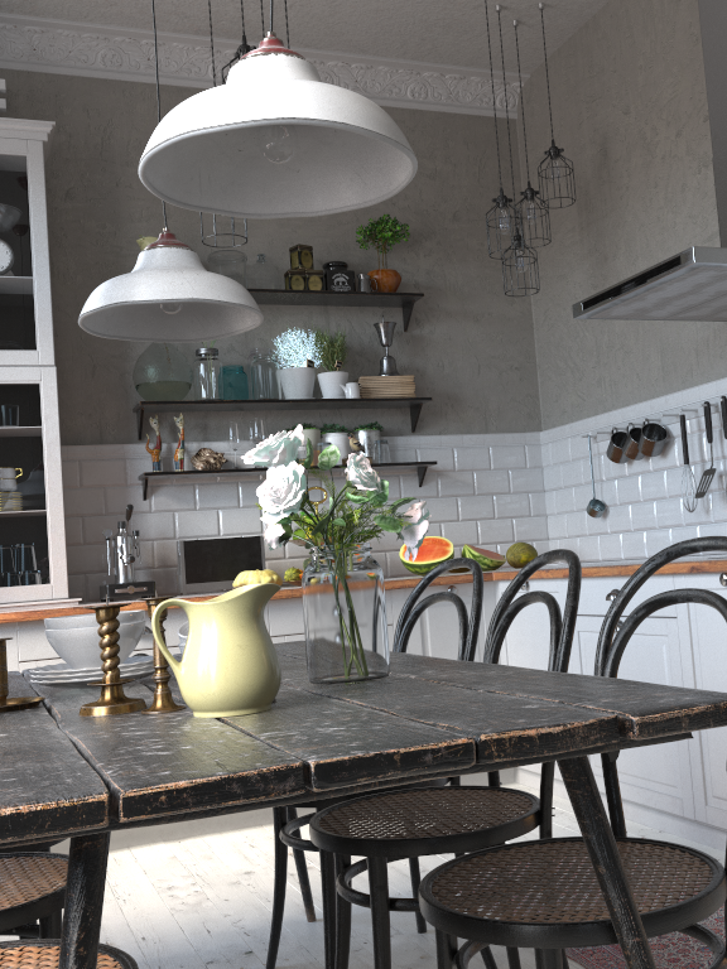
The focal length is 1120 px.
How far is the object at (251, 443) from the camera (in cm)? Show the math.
Opposite edges: (254, 417), (249, 466)
Physical span ≈ 21.8 cm
Span in pixels = √((254 - 249)² + (466 - 417)²) = 49 px
Depth = focal length · physical span / span in pixels = 1120 · 21.8 / 49 = 498.3 cm
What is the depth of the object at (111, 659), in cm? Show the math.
Opposite edges: (103, 604), (113, 714)
Physical span ≈ 16.2 cm
Span in pixels = √((113 - 103)² + (714 - 604)²) = 110 px
Depth = focal length · physical span / span in pixels = 1120 · 16.2 / 110 = 164.9 cm
